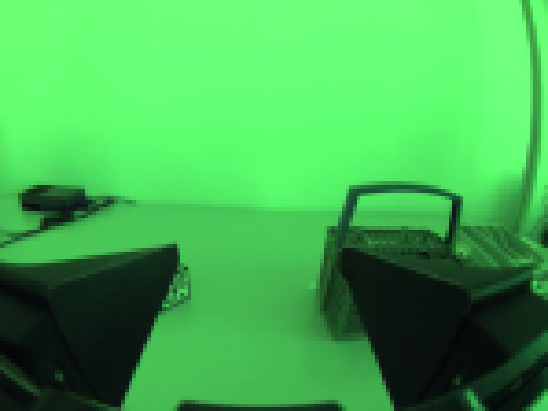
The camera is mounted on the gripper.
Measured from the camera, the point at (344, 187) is 0.829 meters away.
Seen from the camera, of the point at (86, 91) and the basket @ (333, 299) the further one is the point at (86, 91).
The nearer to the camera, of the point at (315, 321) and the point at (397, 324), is the point at (397, 324).
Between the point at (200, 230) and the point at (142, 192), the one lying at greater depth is the point at (142, 192).
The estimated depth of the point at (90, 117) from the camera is 0.665 meters.
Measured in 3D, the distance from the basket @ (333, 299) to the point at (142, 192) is 0.691 meters.
